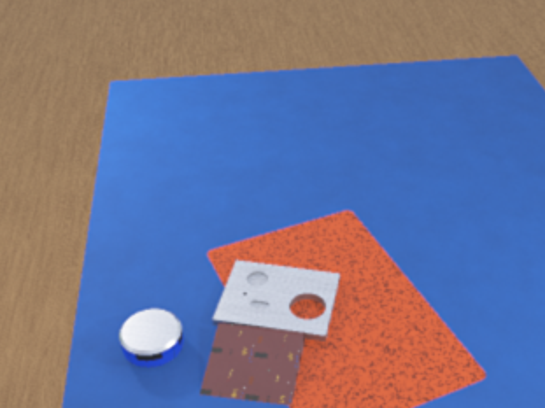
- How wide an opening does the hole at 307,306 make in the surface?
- Approx. 5.4 cm.
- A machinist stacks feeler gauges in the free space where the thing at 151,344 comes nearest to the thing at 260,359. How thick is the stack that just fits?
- Approx. 4.4 cm.
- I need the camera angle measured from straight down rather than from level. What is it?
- Approx. 53 degrees.
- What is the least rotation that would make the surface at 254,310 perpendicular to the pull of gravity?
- Approx. 4 degrees.
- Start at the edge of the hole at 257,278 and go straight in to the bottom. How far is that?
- Approx. 0.5 cm.
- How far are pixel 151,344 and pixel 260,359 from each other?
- Approx. 14.9 cm.
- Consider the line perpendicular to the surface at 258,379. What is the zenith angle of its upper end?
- Approx. 10 degrees.
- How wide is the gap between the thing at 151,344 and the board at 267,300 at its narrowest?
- Approx. 4.7 cm.
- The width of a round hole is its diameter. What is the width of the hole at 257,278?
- Approx. 3.3 cm.
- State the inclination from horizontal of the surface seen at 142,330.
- Approx. 0 degrees.
